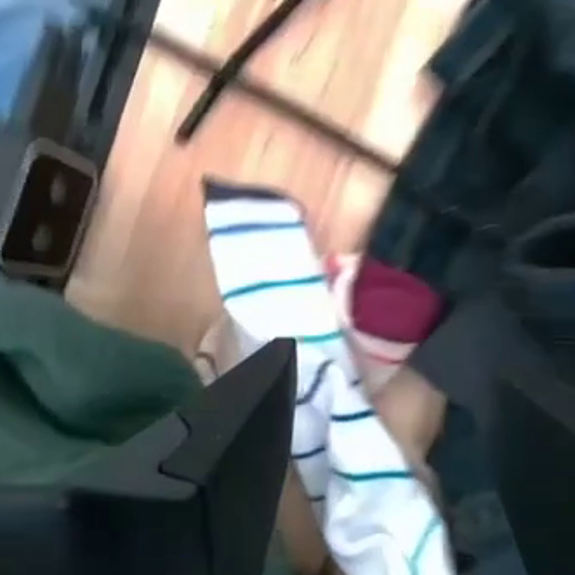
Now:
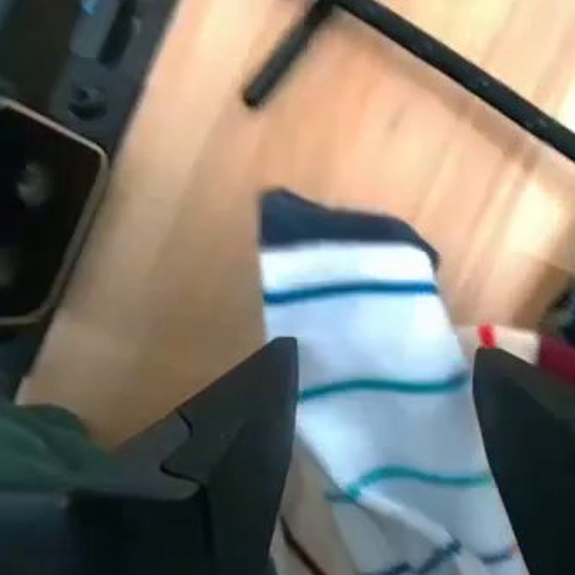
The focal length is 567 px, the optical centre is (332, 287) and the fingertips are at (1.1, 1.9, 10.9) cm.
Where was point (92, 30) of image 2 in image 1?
[83, 103]
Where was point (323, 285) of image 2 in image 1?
[241, 224]
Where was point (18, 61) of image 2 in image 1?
[47, 123]
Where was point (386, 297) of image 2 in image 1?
[276, 231]
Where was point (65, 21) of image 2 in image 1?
[69, 102]
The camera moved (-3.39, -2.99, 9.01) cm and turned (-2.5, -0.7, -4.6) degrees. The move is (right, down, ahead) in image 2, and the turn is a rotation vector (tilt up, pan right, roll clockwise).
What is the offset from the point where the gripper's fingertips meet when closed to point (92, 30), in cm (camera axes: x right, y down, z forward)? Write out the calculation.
Match in image 1: (83, 103)
Lens distortion: small
Without the rotation = (83, 103) rotated by (2.5, 0.7, 4.6) degrees = (104, 57)
Parallax in y = 57 - 30 = 27 px
Pixels from centre = 57 - 287 = -230 px
Depth = (focal length * move down - pixels from centre * move ahead) / parallax = (567 * (-2.99) - (-230) * 9.01) / 27 = (-1695.33 - (-2072.3)) / 27 = 376.97 / 27 = 14.0 cm
Right of the camera = (x - centre x) * depth / focal length = (92 - 332) * 14.0 / 567 = -5.9 cm
Down from the camera = (y - centre y) * depth / focal length = (30 - 287) * 14.0 / 567 = -6.3 cm
Offset = (right, down, depth) - fingertips = (-5.9, -6.3, 14.0) - (1.1, 1.9, 10.9) = (-7.0, -8.2, 3.1) cm
Between the fingers? no
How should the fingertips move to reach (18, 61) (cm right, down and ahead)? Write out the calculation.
Match in image 1: (47, 123)
Lens distortion: small
Without the rotation = (47, 123) rotated by (2.5, 0.7, 4.6) degrees = (67, 75)
Parallax in x = 67 - 18 = 49 px
Pixels from centre = 67 - 332 = -265 px
Depth = (focal length * move right - pixels from centre * move ahead) / parallax = (567 * (-3.39) - (-265) * 9.01) / 49 = (-1922.13 - (-2387.65)) / 49 = 465.52 / 49 = 9.5 cm
Right of the camera = (x - centre x) * depth / focal length = (18 - 332) * 9.5 / 567 = -5.3 cm
Down from the camera = (y - centre y) * depth / focal length = (61 - 287) * 9.5 / 567 = -3.8 cm
Offset = (right, down, depth) - fingertips = (-5.3, -3.8, 9.5) - (1.1, 1.9, 10.9) = (-6.4, -5.7, -1.4) cm
Between the fingers? no
